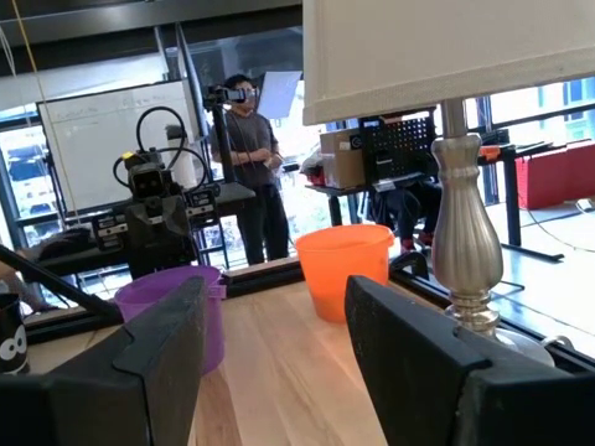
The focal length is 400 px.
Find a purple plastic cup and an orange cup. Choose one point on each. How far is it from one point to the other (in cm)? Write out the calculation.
Purple plastic cup: pixel (150, 289), depth ≈ 58.8 cm
Orange cup: pixel (342, 252), depth ≈ 55.9 cm
Gap in the image plane ≈ 27.9 cm
Depth gap = 58.8 − 55.9 = 2.9 cm
Total distance = √(gap in the image plane² + depth gap²) = √(27.9² + 2.9²) = 28.1 cm
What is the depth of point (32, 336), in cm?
73.5
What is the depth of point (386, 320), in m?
0.082
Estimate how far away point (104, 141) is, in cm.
312.7
